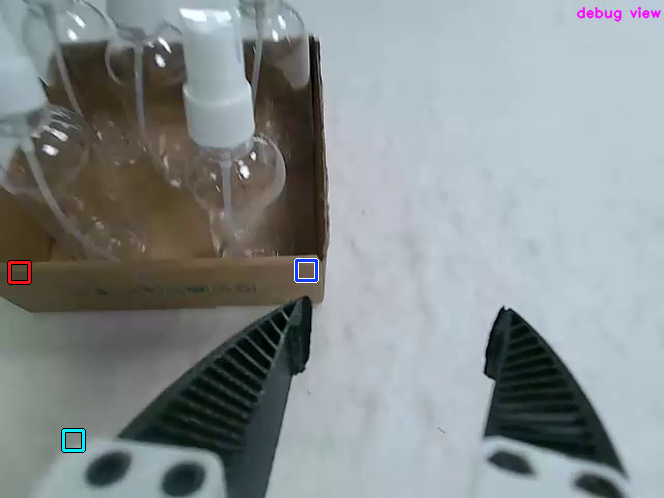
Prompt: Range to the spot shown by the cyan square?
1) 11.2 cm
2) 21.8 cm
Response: 2) 21.8 cm

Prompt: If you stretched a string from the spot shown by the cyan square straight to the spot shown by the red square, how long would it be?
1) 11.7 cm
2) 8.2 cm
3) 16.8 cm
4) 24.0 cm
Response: 2) 8.2 cm

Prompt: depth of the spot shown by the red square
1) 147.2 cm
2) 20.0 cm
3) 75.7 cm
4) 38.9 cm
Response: 2) 20.0 cm

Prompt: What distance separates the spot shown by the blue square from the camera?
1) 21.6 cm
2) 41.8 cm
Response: 1) 21.6 cm

